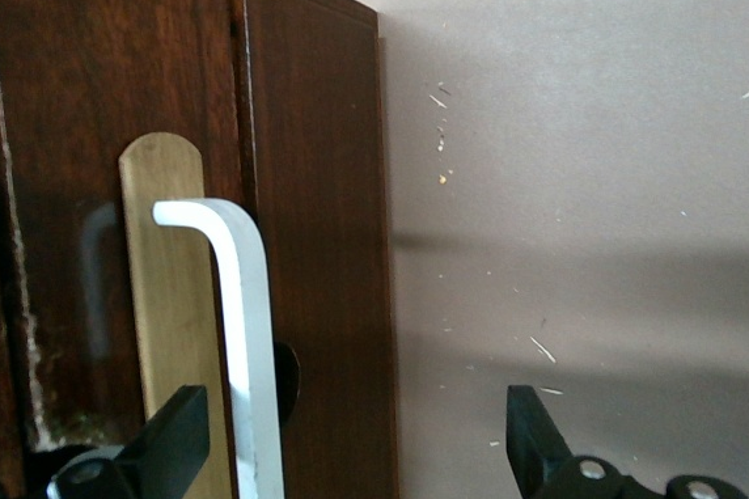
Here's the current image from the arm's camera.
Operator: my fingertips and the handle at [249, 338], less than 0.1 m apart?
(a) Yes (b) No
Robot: a
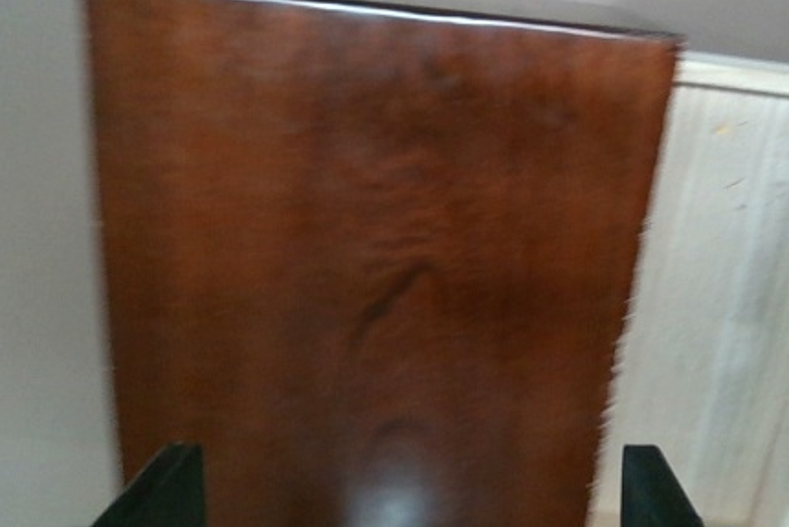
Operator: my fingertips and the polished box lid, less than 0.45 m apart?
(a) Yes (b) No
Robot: a
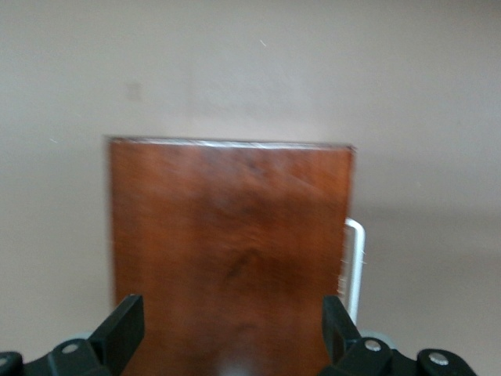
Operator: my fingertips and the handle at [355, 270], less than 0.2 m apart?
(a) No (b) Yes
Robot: a
